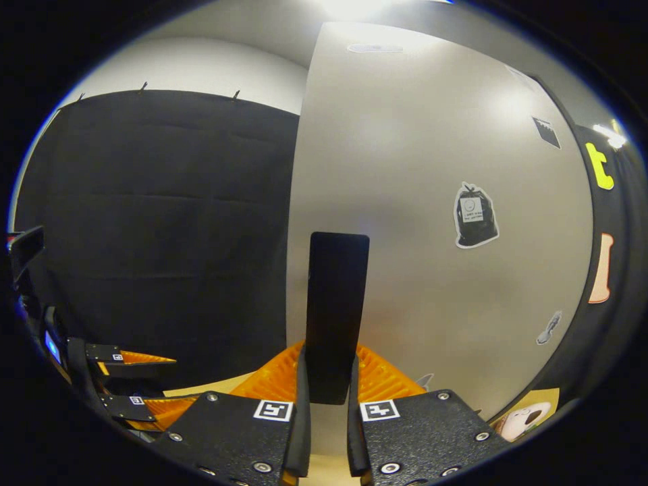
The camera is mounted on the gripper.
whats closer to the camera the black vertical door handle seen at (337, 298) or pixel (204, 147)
black vertical door handle seen at (337, 298)
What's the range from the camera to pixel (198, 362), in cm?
73.6
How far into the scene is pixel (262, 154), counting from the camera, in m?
0.909
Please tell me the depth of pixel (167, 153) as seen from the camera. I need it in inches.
24.5
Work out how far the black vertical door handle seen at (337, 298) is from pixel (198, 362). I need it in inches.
41.1
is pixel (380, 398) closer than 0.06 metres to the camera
No
